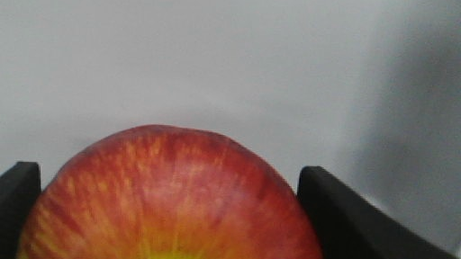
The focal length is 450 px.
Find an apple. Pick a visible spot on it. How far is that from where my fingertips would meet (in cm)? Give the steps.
Where the fingertips would meet: at (172, 195), depth: about 12.0 cm
Apple: at (166, 220), depth: about 9.0 cm
Forward = object depth - fingertip depth = 9.0 - 12.0 = -3.0 cm
Right of the fingertips: about -0.1 cm
Down from the fingertips: about -0.2 cm
Distance = sqrt(forward^2 + right^2 + down^2) = sqrt((-3.0)^2 + (-0.1)^2 + (-0.2)^2) = 3.0 cm
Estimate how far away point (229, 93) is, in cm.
16.3
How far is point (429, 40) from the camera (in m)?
0.15
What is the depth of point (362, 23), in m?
0.15
